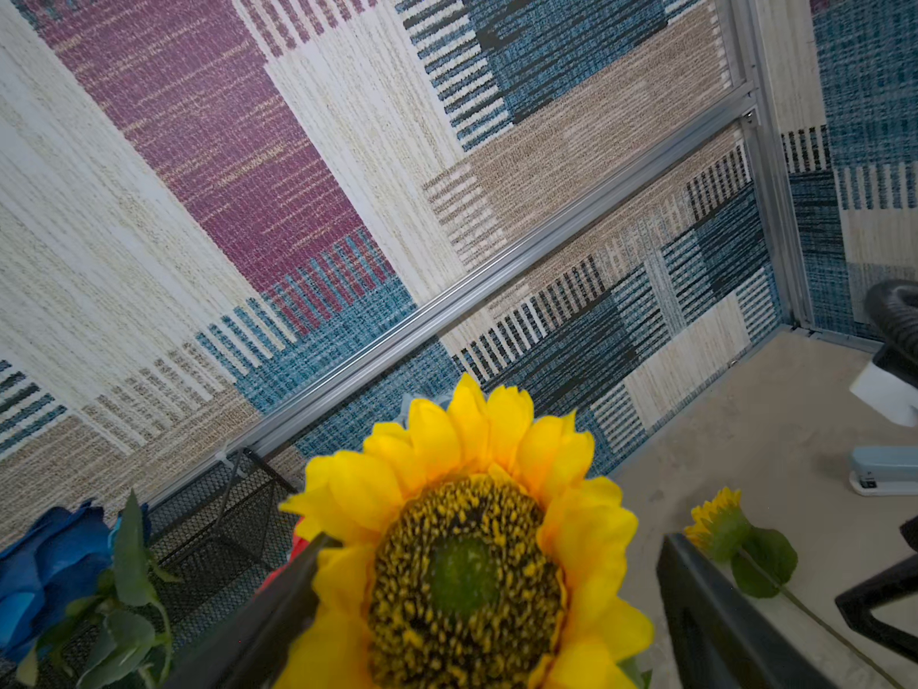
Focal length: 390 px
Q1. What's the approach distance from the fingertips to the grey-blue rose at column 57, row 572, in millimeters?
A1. That'd be 54 mm.

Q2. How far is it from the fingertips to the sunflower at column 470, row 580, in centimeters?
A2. The fingertips are 1.4 cm from the sunflower at column 470, row 580.

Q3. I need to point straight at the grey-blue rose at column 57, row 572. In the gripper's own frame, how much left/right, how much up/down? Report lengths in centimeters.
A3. The sideways and vertical offset from the gripper's axis to the grey-blue rose at column 57, row 572 is 21.8 cm left and 9.0 cm down.

